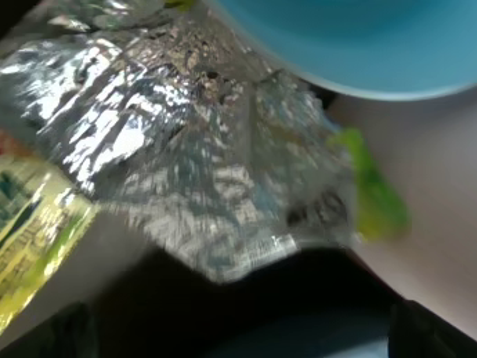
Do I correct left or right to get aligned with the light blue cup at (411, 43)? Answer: Right
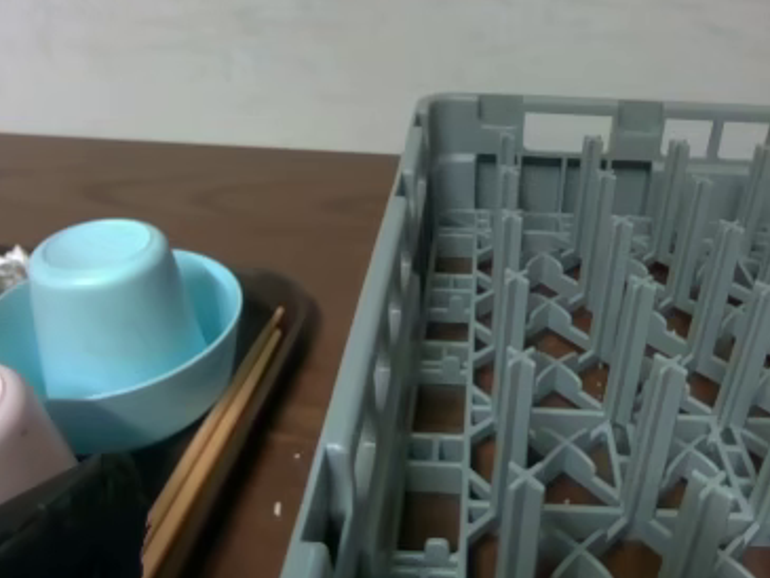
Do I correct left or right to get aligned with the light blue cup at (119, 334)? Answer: Left
